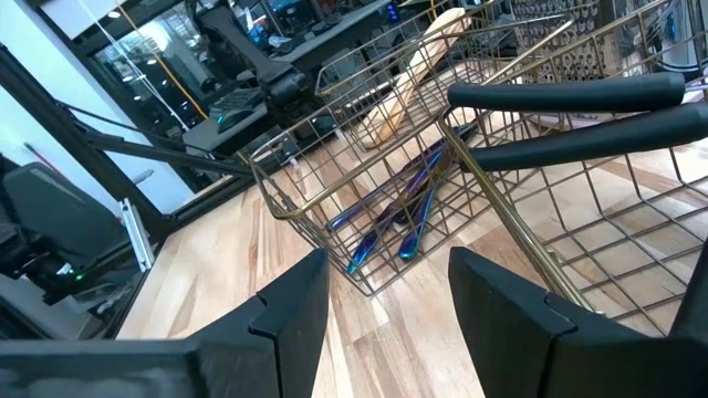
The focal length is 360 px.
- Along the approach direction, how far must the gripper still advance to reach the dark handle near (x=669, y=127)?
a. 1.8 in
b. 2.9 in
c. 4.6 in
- b
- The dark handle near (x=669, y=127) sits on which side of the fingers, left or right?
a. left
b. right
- b
